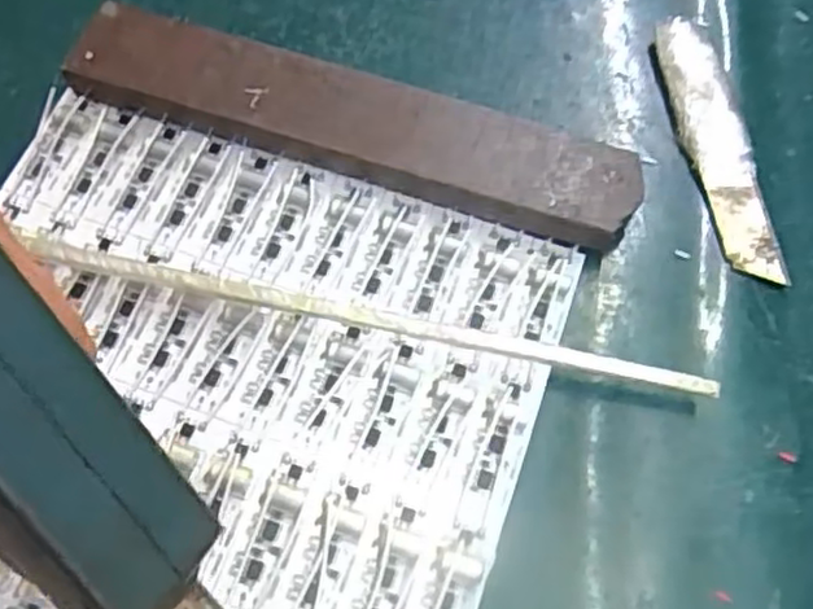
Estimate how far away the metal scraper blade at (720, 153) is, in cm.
29.4
